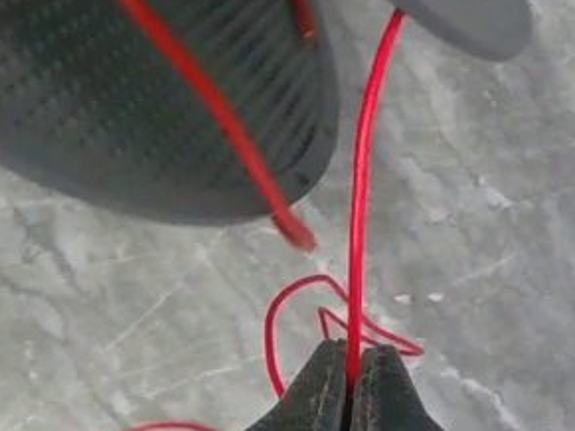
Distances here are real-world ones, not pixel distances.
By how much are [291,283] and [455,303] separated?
6.8cm

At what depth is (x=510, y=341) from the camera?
0.34 meters

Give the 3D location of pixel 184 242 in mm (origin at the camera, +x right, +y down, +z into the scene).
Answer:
(-35, 10, 309)

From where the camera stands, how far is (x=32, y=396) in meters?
0.30

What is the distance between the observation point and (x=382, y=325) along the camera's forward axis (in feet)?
1.09

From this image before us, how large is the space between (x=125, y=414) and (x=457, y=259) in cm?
13.7

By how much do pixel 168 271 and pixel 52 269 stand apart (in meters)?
0.04

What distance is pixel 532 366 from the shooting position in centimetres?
35.0

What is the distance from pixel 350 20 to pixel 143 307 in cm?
12.6

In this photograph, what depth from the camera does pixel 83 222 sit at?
30.1 centimetres

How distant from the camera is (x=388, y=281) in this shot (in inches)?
12.95

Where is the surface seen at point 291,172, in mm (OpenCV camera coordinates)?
(2, -14, 284)

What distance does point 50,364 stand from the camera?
305mm

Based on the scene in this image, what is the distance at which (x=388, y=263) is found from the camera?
32.8 centimetres

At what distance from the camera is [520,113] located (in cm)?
33.2

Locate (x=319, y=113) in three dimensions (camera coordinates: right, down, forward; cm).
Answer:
(1.2, -3.5, 30.0)
